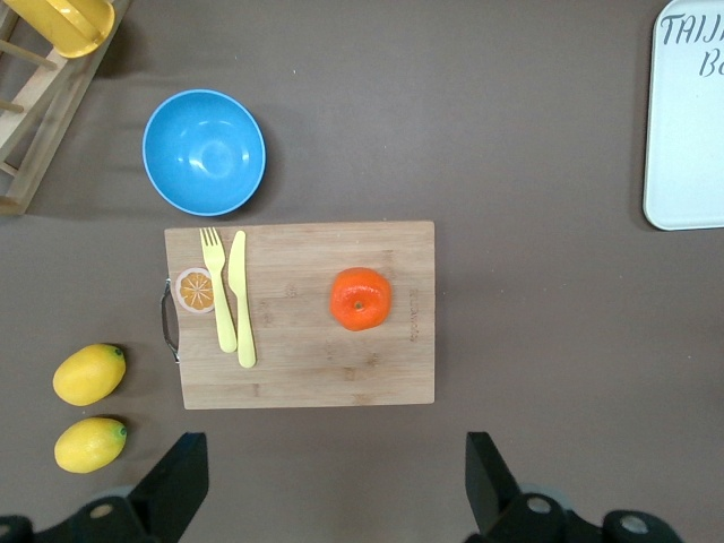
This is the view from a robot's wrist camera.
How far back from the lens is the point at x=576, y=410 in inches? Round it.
Estimated at 23 inches.
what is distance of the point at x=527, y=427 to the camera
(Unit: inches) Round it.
It's about 23 inches away.
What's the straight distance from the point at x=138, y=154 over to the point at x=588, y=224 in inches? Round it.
I'd say 22 inches.
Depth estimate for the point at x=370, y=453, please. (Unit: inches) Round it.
24 inches, roughly.
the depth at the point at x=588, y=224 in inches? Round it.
About 22 inches from the camera.
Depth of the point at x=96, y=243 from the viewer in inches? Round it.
Depth: 22 inches.
